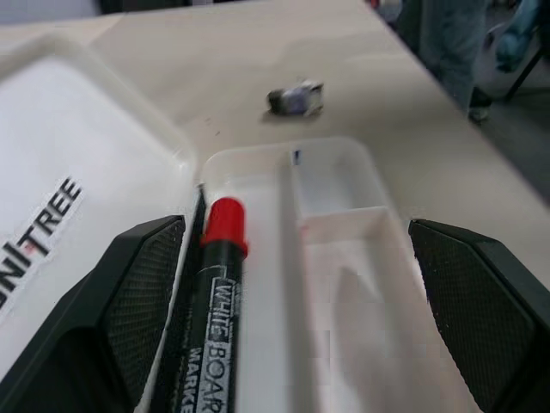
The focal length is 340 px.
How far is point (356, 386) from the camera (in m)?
0.12
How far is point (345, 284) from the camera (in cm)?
15.1
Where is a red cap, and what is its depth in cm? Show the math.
Position in the image: (224, 224)
Edges: (208, 219), (245, 229)
Apparent size = √((245 − 208)² + (229 − 219)²) = 38 px
Actual size ≈ 1.9 cm
Depth = focal length × actual size ÷ apparent size = 340 × 1.9 ÷ 38 = 17.0 cm
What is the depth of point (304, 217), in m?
0.16
